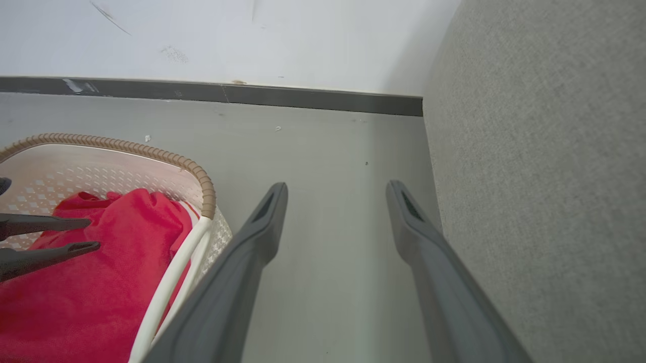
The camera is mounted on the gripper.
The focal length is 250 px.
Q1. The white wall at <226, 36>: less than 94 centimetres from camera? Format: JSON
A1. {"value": true}

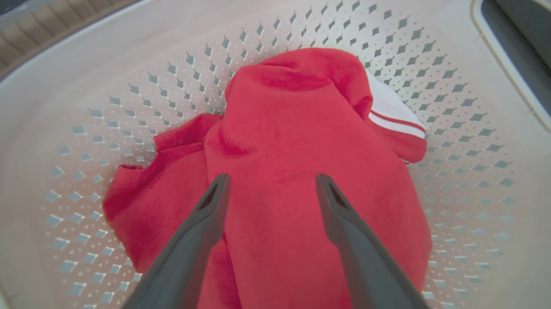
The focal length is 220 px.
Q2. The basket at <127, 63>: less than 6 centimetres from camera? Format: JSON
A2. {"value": false}

